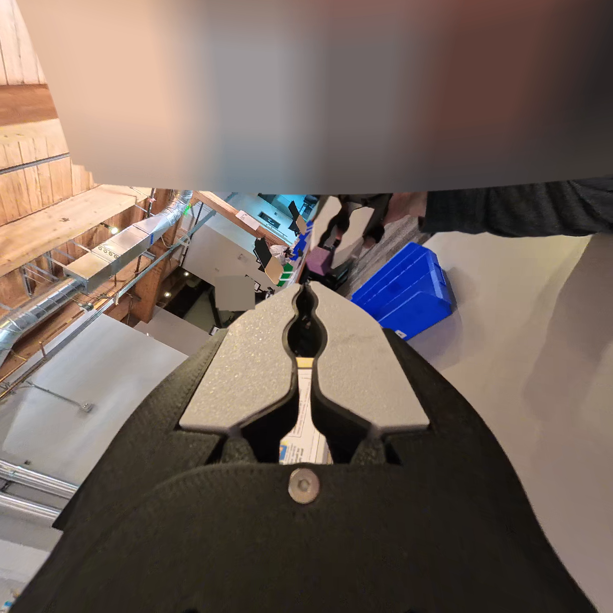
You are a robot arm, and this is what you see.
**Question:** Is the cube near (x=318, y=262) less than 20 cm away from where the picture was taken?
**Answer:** No

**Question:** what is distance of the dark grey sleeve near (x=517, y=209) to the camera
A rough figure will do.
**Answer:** 33 cm

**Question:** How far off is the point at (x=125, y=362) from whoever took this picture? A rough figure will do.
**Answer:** 418 cm

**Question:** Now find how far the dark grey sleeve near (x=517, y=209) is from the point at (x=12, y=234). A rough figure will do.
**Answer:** 397 cm

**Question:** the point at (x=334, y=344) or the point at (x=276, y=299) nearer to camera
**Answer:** The point at (x=334, y=344)

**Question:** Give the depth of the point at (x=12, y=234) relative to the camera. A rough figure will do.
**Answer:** 258 cm

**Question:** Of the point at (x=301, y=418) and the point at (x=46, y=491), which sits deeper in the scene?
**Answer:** The point at (x=46, y=491)

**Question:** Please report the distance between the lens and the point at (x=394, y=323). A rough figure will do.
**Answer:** 60 cm

